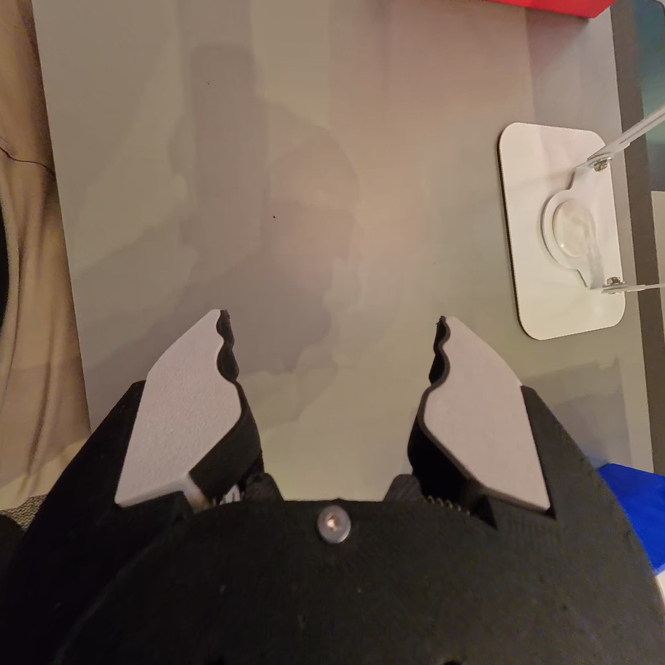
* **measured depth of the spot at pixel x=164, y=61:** 20 centimeters
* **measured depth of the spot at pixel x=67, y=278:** 18 centimeters
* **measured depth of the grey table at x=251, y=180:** 21 centimeters
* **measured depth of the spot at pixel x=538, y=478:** 6 centimeters
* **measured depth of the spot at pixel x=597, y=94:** 33 centimeters
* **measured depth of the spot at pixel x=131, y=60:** 19 centimeters
